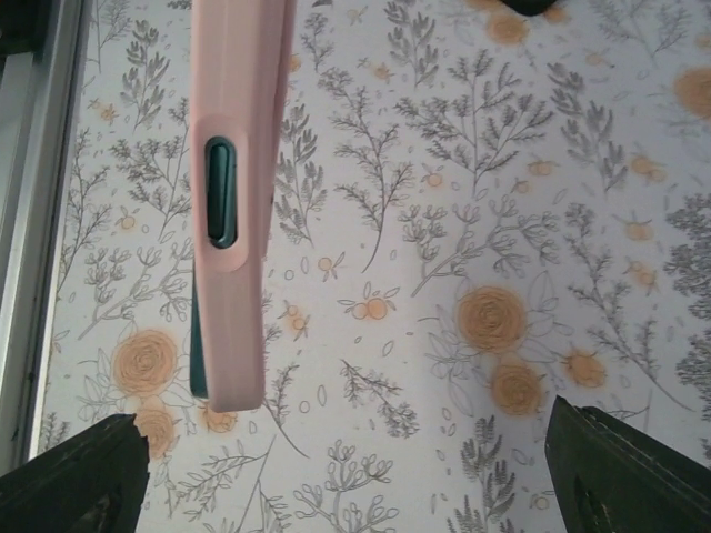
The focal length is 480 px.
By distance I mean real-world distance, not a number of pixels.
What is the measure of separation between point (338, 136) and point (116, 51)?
7.81 inches

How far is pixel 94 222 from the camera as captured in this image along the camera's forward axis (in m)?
0.315

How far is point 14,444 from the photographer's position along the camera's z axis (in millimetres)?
266

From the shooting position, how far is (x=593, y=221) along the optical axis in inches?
11.50

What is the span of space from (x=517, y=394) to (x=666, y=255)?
124mm

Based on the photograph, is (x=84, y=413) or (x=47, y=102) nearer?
(x=84, y=413)

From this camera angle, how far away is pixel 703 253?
0.280m

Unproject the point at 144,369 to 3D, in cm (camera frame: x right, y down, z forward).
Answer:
(-12.4, 6.0, 27.6)

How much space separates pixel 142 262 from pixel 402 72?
22.2 cm

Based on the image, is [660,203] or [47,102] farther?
[47,102]

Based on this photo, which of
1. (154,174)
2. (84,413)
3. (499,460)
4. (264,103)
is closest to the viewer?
(264,103)

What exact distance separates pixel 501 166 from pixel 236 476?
24.5 centimetres

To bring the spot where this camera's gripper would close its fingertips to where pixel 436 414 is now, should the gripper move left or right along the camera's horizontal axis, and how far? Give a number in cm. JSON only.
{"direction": "right", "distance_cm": 4.3}

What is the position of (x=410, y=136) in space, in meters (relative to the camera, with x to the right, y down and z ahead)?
(0.037, -0.088, 0.323)

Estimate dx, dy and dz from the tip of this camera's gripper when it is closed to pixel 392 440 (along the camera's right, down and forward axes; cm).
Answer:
(1.9, 5.8, 15.9)

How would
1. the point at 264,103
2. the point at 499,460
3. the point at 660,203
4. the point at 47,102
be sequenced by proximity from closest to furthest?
the point at 264,103 < the point at 499,460 < the point at 660,203 < the point at 47,102

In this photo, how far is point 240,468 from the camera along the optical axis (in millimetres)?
253

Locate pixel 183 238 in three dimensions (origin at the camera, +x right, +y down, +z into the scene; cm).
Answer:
(-11.1, -1.8, 30.6)

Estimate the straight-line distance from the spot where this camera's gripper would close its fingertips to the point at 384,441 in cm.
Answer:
17.0

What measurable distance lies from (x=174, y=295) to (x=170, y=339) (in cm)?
2.7

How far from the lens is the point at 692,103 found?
31.8 cm

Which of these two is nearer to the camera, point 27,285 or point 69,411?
point 69,411

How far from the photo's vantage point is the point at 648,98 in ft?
1.056

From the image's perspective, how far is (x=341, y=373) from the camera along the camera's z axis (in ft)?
0.880

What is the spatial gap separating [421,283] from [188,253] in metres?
0.148

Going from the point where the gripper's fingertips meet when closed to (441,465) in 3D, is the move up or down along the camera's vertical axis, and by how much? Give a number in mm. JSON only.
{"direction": "down", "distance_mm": 69}

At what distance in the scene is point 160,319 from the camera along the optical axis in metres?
0.287
